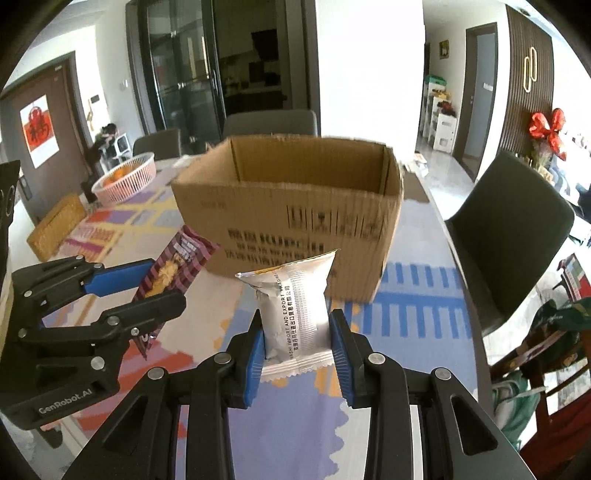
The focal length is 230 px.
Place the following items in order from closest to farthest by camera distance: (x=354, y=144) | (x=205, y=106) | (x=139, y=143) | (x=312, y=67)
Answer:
(x=354, y=144), (x=139, y=143), (x=312, y=67), (x=205, y=106)

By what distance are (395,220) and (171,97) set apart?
2.10 meters

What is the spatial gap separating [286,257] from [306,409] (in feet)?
0.53

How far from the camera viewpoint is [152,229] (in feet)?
1.36

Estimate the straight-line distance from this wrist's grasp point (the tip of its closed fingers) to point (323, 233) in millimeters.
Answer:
94

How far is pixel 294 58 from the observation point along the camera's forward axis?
1.09 m

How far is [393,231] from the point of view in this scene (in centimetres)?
18.5

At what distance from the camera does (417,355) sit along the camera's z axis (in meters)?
0.22

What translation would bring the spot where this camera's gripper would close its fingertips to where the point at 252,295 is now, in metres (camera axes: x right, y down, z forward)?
(-0.062, 0.017, 0.163)

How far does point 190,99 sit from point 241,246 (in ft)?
6.08

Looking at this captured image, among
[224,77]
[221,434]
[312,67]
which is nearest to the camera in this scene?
[221,434]

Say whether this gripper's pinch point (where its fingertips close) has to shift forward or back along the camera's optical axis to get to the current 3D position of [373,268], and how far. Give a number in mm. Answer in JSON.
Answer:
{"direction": "forward", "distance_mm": 89}

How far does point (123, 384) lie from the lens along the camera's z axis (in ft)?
0.63

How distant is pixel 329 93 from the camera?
1088 mm

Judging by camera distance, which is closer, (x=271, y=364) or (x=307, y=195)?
(x=271, y=364)

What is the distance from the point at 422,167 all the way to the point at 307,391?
6.747ft

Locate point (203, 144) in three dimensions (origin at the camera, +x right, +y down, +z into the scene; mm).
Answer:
(-818, -937, 1667)

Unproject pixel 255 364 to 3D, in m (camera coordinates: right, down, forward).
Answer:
(-0.017, 0.042, 0.079)

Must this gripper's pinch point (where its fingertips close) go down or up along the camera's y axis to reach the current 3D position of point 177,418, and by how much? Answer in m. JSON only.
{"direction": "down", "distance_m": 0.020}

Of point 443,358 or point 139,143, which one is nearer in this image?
point 443,358

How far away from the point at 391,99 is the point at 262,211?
4.324 ft

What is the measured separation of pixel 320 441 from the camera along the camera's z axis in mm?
163

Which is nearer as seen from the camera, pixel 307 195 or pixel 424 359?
pixel 307 195

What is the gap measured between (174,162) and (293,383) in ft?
2.76

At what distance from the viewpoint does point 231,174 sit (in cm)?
33.3

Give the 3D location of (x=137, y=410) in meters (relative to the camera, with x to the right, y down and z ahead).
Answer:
(-0.051, 0.050, 0.046)

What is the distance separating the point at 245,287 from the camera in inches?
11.85
